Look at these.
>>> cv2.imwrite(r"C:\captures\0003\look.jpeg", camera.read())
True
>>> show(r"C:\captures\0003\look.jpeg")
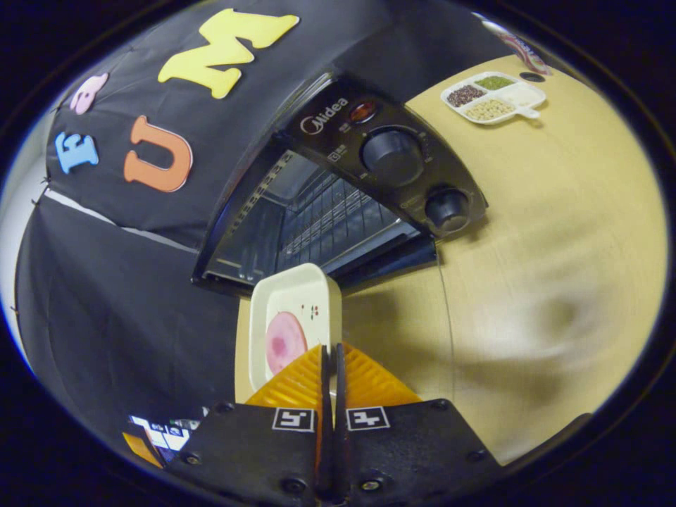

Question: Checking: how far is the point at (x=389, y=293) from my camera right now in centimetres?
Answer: 26.0cm.

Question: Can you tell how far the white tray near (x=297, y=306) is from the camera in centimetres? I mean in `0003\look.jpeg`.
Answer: 19.2cm.

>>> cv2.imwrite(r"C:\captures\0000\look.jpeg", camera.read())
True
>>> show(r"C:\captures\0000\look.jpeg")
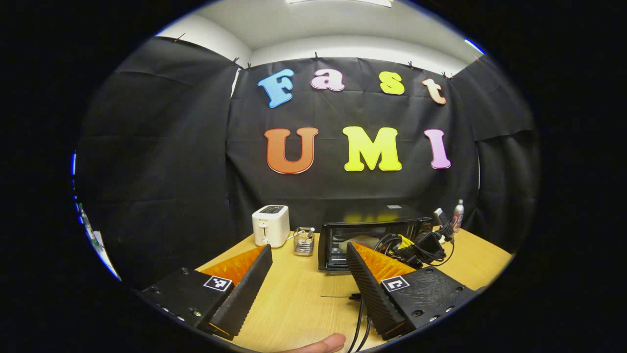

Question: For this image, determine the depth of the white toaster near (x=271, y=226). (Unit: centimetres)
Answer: 53.6cm.

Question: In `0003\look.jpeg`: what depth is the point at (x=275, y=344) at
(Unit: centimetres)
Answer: 19.7cm.

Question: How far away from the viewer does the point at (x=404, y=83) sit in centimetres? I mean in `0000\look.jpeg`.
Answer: 77.6cm.

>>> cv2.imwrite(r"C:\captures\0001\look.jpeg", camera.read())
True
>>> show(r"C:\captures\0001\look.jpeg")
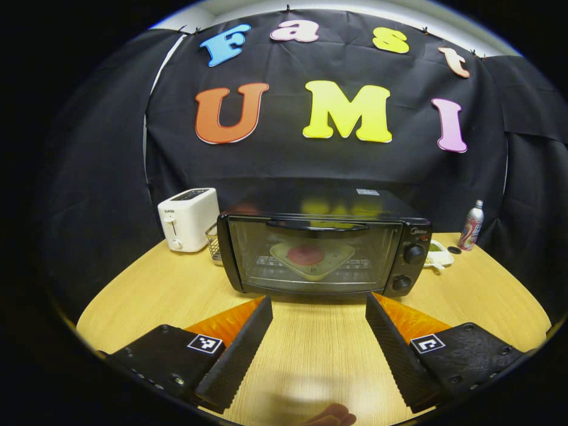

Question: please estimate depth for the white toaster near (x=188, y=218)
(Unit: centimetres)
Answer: 45.2cm.

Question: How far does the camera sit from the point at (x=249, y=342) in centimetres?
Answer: 8.8cm.

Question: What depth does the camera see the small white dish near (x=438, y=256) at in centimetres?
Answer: 36.2cm.

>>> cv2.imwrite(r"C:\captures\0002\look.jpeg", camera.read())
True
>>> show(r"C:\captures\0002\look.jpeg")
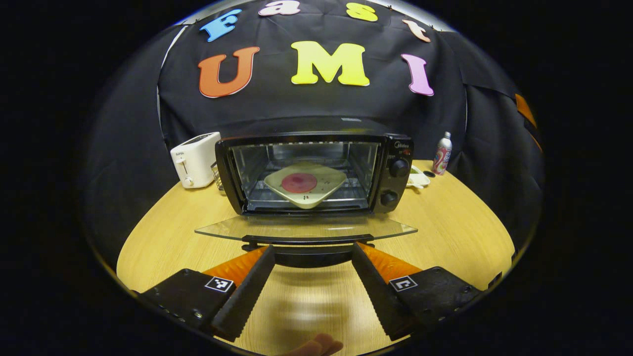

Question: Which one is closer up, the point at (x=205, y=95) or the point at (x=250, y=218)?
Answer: The point at (x=250, y=218).

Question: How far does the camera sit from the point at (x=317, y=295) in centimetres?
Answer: 17.1cm.

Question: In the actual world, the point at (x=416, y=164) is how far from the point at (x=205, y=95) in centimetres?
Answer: 96.2cm.

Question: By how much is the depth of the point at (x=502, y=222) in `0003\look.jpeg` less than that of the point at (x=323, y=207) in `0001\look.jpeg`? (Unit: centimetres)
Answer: 10.3cm.

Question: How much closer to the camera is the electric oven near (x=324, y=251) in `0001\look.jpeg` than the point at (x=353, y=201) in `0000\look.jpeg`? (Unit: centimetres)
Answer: 52.7cm.

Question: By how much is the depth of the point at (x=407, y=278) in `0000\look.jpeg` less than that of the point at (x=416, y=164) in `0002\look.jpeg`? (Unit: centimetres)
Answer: 47.3cm.

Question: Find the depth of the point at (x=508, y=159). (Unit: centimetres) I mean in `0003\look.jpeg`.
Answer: 18.1cm.

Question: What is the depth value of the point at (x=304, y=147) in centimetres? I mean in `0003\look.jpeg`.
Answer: 11.6cm.

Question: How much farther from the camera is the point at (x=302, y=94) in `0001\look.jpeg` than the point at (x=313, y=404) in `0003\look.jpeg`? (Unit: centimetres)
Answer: 50.5cm.

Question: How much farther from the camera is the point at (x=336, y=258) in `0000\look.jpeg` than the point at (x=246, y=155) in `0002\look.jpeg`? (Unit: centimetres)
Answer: 13.7cm.

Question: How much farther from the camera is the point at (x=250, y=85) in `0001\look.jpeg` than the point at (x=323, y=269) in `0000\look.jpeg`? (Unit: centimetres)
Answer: 19.2cm.

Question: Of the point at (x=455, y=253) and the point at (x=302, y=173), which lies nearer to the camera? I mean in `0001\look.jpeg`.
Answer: The point at (x=455, y=253).

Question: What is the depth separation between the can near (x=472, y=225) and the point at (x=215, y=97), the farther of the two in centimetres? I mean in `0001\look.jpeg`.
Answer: 25.1cm.

